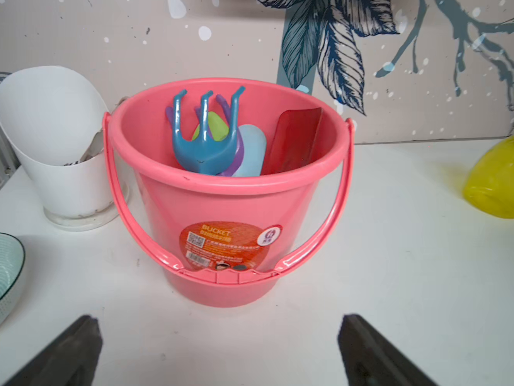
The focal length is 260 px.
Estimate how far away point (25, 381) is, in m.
0.065
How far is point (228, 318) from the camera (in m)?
0.275
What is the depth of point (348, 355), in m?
0.091
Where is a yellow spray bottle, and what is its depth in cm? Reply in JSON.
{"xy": [513, 178], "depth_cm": 38.0}
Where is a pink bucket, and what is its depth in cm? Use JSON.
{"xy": [214, 217], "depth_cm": 18.8}
